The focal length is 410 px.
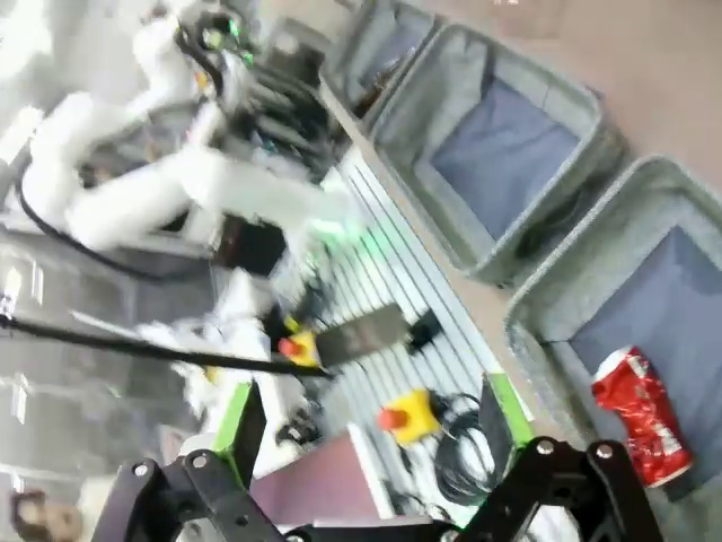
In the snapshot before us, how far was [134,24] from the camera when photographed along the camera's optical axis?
360.3 cm

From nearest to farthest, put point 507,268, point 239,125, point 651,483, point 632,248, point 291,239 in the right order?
point 651,483, point 632,248, point 507,268, point 291,239, point 239,125

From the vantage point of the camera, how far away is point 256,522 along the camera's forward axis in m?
0.076

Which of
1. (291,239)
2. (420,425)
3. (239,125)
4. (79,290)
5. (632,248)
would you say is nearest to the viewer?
(632,248)

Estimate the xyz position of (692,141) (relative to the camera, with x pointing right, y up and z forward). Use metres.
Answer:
(0.330, 0.138, 0.296)

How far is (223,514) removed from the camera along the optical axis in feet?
0.253

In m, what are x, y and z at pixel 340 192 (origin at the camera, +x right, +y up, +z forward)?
(-0.053, 0.215, 0.994)

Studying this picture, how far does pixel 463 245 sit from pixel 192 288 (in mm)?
3534

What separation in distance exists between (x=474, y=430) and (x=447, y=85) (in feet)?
1.682

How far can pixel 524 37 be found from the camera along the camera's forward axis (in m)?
0.477

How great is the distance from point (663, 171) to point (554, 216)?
119mm

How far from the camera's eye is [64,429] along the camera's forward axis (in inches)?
89.01

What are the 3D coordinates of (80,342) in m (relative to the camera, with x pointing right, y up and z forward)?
(-0.389, -0.087, 0.470)

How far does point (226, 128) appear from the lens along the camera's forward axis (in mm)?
2250

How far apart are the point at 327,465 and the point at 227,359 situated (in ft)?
1.054

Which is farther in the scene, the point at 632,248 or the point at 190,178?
the point at 190,178

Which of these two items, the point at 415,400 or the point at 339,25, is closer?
the point at 415,400

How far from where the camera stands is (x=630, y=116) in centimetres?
35.4

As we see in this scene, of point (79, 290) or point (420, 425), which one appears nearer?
point (420, 425)

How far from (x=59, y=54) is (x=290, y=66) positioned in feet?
10.571

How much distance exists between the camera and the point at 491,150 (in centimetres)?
50.0

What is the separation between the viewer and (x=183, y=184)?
0.748m

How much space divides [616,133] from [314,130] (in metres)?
2.235
